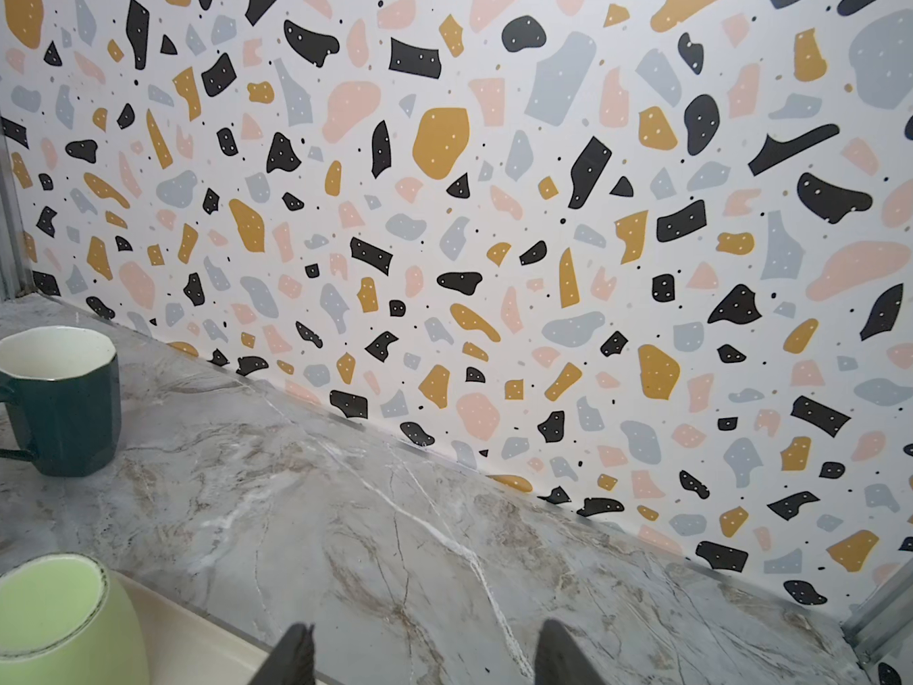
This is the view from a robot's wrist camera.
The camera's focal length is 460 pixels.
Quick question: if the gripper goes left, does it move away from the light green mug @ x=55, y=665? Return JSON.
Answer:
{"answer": false}
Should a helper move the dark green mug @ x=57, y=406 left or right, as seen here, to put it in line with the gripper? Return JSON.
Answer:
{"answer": "right"}
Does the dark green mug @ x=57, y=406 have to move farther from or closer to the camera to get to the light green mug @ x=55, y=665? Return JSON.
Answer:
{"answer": "closer"}
